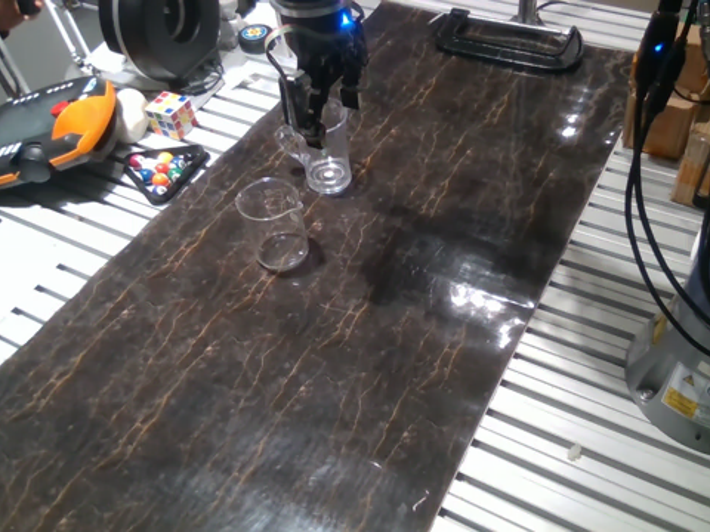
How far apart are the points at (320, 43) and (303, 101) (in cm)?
6.4
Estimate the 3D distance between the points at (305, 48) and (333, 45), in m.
0.030
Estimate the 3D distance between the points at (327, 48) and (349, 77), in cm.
11.1
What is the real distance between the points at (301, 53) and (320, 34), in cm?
3.4
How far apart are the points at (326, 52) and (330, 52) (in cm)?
0.5
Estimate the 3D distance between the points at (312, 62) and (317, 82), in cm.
2.4
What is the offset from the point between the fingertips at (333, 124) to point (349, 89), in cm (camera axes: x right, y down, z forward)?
2.0, -4.5, 0.5
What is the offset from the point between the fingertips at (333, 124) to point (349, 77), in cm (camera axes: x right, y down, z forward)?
2.1, -5.7, -0.6
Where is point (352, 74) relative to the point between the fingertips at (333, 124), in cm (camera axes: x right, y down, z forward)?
2.7, -5.3, -3.1
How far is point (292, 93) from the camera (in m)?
0.733
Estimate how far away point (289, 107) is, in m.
0.747
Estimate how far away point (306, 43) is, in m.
0.718
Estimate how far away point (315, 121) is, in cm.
77.7
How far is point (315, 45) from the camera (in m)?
0.718
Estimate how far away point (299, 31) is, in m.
0.711
